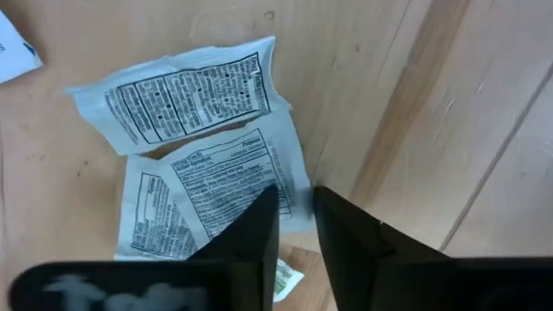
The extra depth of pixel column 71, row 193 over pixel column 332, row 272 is 32 millimetres.
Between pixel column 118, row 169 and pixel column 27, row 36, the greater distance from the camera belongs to pixel column 118, row 169.
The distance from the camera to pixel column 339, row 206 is 88 millimetres.
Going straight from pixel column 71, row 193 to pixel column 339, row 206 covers 113 millimetres.
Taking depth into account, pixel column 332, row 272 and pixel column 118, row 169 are 95 millimetres apart.
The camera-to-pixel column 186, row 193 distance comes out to 117 millimetres.
